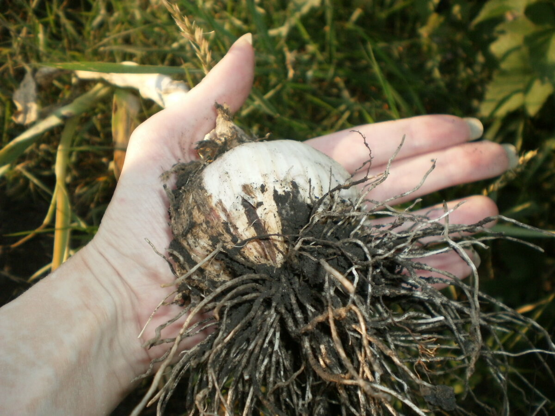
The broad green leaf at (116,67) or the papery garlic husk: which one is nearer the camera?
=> The papery garlic husk.
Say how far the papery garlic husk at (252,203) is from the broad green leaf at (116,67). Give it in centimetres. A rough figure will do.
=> 10 centimetres.
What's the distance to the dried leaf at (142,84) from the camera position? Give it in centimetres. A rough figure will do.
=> 31 centimetres.
